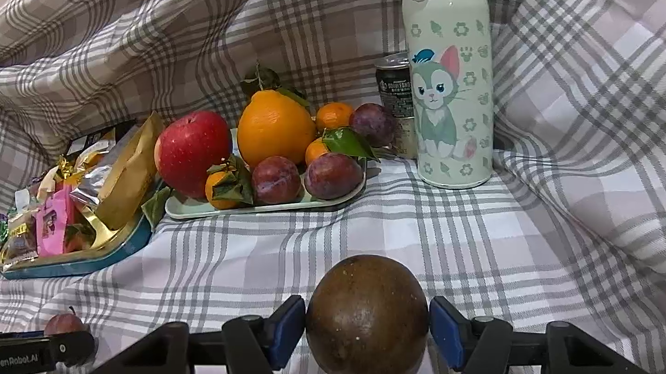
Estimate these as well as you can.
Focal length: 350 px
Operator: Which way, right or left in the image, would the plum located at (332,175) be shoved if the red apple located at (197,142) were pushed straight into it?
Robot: right
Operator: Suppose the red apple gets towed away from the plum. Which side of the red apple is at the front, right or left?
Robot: left
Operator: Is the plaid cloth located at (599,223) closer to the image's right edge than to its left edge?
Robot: yes
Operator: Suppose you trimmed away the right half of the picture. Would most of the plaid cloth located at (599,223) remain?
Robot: no
